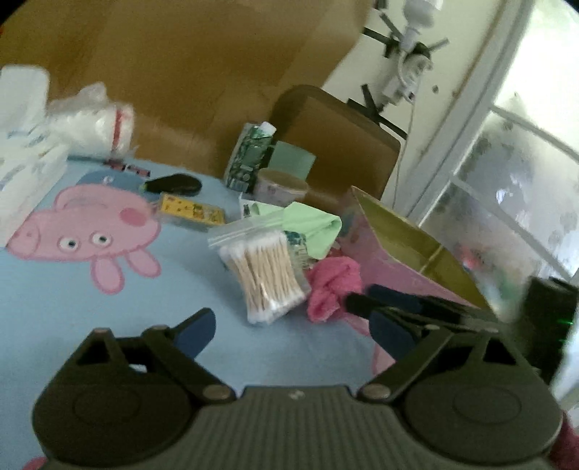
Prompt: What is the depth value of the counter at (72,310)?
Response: It's 0.130 m away.

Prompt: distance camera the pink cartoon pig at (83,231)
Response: Around 0.186 m.

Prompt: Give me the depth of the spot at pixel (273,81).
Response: About 0.431 m from the camera.

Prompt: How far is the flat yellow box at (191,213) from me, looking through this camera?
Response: Its depth is about 0.285 m.

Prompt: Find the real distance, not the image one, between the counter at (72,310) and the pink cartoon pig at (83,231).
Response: Best guess: 0.091 m.

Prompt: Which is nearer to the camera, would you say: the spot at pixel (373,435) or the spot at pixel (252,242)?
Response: Closer: the spot at pixel (373,435)

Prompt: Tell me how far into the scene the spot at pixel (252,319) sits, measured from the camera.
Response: Around 0.209 m.

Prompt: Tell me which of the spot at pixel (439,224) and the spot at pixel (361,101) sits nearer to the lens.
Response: It looks like the spot at pixel (361,101) is nearer.

